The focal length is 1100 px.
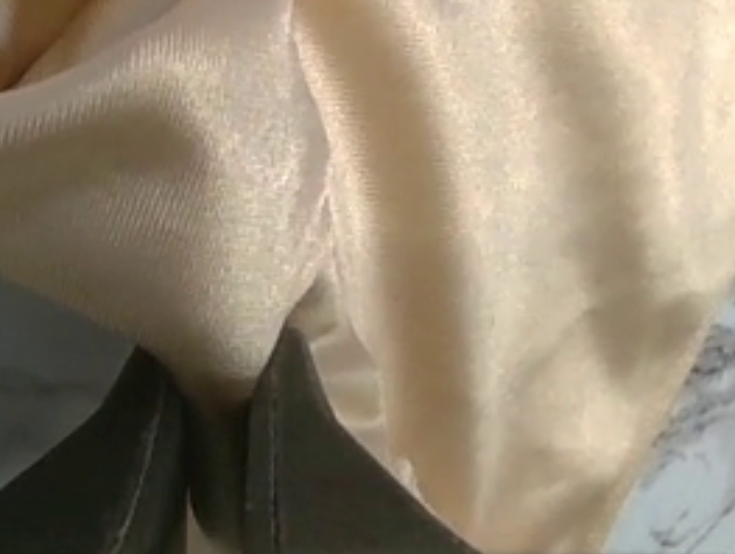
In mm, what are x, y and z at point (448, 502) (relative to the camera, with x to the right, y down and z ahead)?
(16, 46, 229)

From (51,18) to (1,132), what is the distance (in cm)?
2.0

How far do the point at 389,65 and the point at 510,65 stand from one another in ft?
0.095

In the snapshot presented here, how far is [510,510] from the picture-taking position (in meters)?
0.251

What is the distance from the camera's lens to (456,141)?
0.578ft

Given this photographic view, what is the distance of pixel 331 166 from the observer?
15.9 cm

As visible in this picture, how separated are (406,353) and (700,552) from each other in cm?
20.7

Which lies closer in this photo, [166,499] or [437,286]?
[166,499]

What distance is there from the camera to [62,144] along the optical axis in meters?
0.109

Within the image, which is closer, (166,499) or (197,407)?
(166,499)

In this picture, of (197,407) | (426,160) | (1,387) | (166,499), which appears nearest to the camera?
(166,499)

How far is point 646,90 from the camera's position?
0.208 metres

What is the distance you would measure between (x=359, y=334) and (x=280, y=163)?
0.066 metres

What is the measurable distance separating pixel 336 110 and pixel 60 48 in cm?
4.8

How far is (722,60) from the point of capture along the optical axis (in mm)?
228

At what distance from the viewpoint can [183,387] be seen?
0.118 meters

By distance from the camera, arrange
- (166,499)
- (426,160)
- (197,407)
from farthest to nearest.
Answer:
(426,160), (197,407), (166,499)

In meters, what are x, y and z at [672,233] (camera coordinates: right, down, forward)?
(0.064, -0.010, 0.237)

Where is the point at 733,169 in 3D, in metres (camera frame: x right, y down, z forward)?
(0.081, -0.024, 0.251)

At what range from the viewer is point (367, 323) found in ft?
0.610

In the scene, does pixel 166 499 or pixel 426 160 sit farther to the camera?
pixel 426 160

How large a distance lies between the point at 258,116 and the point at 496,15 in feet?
0.220

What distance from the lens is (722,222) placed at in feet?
0.843
